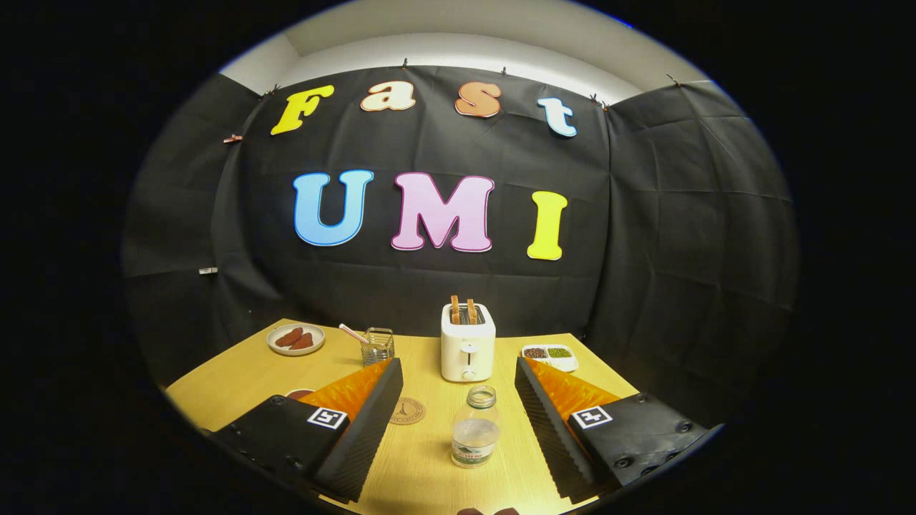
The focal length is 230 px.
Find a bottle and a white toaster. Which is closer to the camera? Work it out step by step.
Bottle: pixel (475, 424), depth ≈ 21.3 cm
White toaster: pixel (469, 340), depth ≈ 47.1 cm
Compare the depths: 21.3 < 47.1
Answer: bottle
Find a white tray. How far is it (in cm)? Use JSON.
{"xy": [567, 363], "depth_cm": 53.8}
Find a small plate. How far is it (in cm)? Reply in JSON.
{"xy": [281, 331], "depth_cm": 57.7}
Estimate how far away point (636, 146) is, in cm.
71.0
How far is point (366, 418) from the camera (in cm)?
7.1
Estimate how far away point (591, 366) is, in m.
0.53
